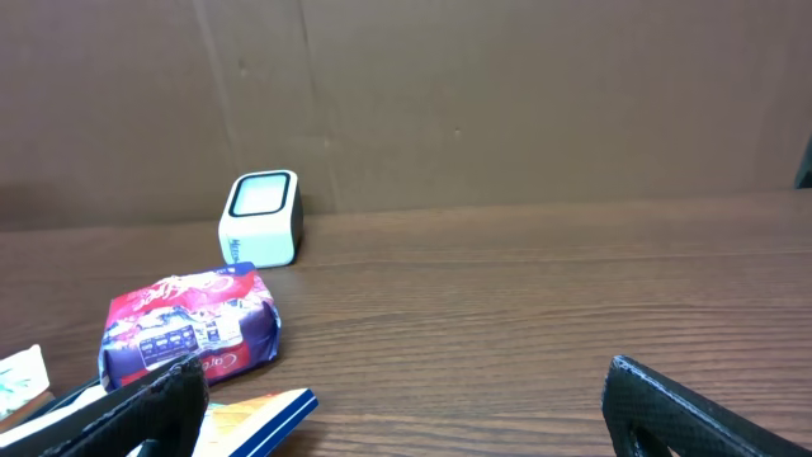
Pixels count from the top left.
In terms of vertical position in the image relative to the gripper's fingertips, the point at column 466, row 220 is further up.
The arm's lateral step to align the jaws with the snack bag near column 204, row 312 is 6in left.
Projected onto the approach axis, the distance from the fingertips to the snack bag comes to 8in.
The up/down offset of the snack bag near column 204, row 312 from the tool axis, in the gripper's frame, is 5in down.
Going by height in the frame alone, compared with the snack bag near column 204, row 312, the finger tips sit lower.
